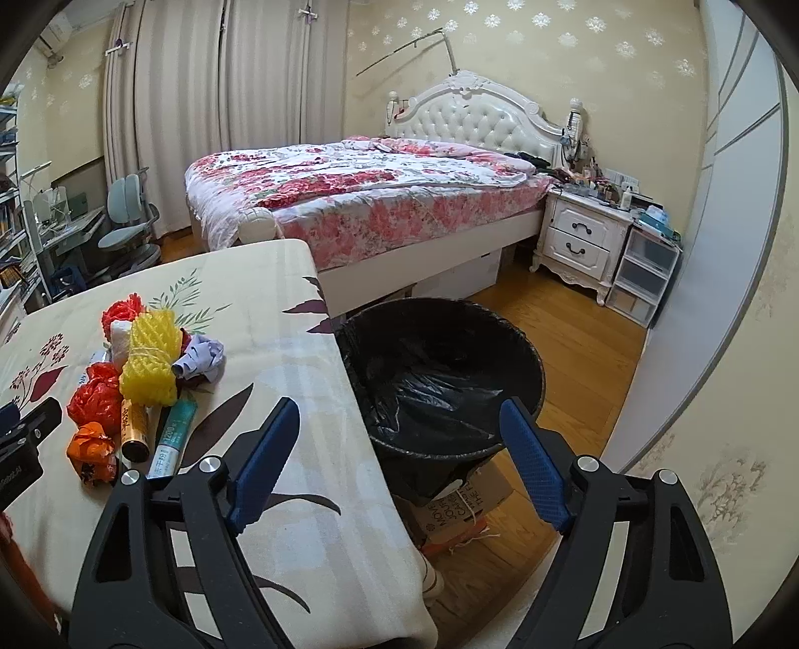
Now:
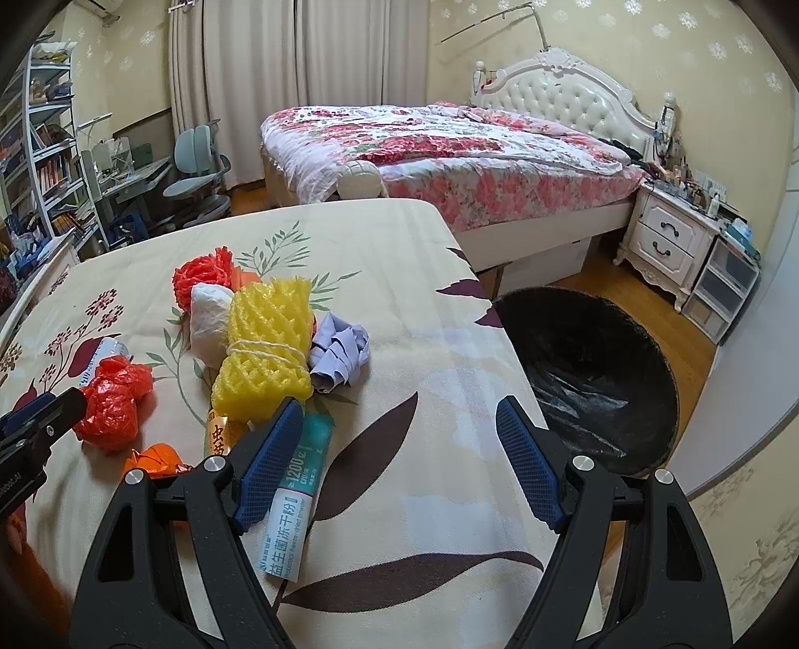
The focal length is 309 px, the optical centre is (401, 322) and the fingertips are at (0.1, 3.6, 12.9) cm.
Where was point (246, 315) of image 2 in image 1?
[137, 333]
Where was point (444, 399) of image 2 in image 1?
[270, 386]
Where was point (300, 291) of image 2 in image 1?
[167, 316]
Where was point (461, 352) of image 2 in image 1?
[290, 354]
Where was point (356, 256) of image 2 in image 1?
[231, 293]
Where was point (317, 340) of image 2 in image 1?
[186, 351]
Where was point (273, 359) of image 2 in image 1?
[149, 357]
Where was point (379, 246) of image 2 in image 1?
[250, 283]
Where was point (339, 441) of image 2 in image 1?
[199, 417]
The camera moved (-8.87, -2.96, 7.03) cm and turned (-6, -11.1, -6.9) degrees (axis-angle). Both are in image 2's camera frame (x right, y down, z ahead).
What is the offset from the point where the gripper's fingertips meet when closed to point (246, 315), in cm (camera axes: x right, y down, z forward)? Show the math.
In image 1: (137, 333)
Lens distortion: too large to triangulate
Depth ≈ 13.5 cm
Right of the camera ≈ -7.4 cm
Down from the camera ≈ -0.3 cm
From the fingertips = (right, down, depth) - fingertips = (-7.4, -0.3, 13.5) - (0.1, 3.6, 12.9) = (-7.5, -3.9, 0.6) cm
Between the fingers? no
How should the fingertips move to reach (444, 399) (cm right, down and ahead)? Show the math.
In image 1: (270, 386)
Lens distortion: too large to triangulate
Depth ≈ 18.1 cm
Right of the camera ≈ 2.6 cm
Down from the camera ≈ 4.7 cm
From the fingertips = (right, down, depth) - fingertips = (2.6, 4.7, 18.1) - (0.1, 3.6, 12.9) = (2.5, 1.1, 5.2) cm
Between the fingers? no
